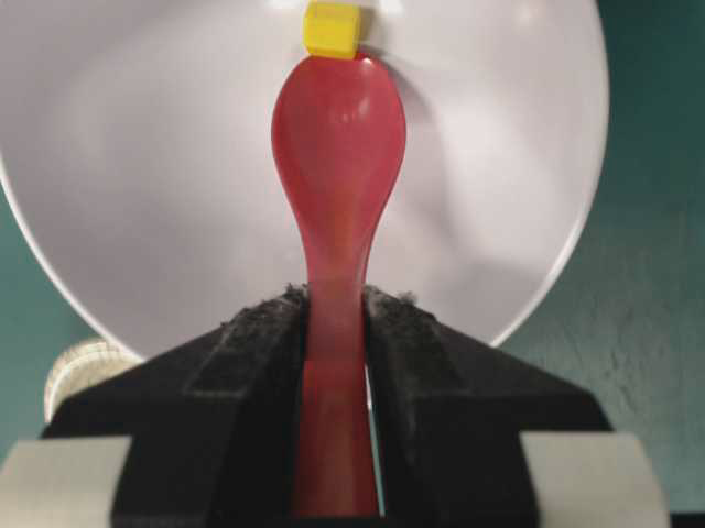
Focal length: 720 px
Say whether pixel (129, 155) is located less than 46 centimetres from the camera that shot this.
Yes.

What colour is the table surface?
The table surface is dark green.

So how far away from us is the bowl located at (133, 177) in this picture? Answer in centimeters.
20.8

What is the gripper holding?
The gripper is holding a red spoon.

Judging by depth only, is pixel (654, 166) nearer to the viewer than pixel (360, 222)?
No.

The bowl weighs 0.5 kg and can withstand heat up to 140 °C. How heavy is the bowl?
0.5 kg

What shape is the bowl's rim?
Round

